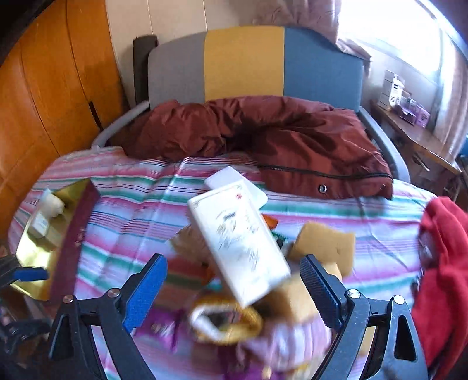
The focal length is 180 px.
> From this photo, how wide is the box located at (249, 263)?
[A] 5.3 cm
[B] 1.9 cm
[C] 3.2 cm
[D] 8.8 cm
A
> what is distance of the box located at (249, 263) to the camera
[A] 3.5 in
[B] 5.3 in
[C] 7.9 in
B
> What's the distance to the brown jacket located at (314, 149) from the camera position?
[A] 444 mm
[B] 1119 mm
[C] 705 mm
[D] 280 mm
D
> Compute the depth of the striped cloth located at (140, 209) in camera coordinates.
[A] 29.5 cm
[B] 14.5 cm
A
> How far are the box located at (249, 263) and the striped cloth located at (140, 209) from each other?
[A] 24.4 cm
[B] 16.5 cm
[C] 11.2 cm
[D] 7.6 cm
A
